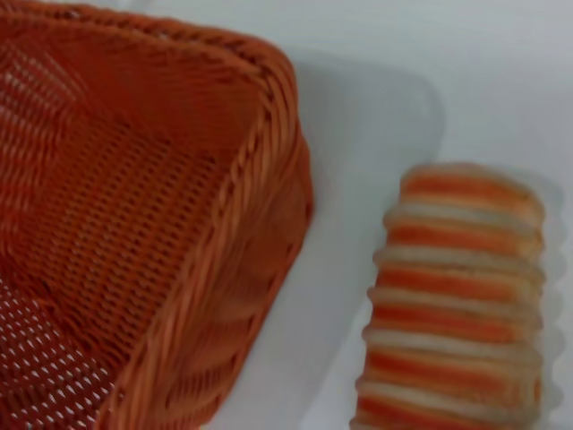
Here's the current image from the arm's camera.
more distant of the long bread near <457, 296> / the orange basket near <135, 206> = orange basket
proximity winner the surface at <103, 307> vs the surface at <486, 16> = surface at <486, 16>
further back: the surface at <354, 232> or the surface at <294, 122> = surface at <354, 232>
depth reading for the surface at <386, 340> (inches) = 7.9
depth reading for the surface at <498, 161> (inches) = 9.5
